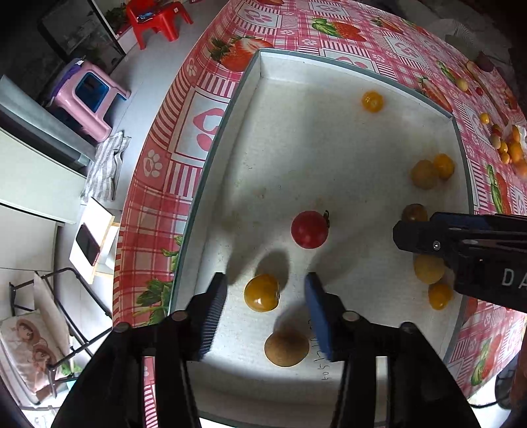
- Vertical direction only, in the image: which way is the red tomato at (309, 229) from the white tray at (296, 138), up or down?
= down
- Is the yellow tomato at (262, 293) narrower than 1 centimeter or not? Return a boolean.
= False
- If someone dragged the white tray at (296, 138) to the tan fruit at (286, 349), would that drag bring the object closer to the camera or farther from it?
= closer
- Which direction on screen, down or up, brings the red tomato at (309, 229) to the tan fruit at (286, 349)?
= down
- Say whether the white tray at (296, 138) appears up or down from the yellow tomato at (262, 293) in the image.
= up
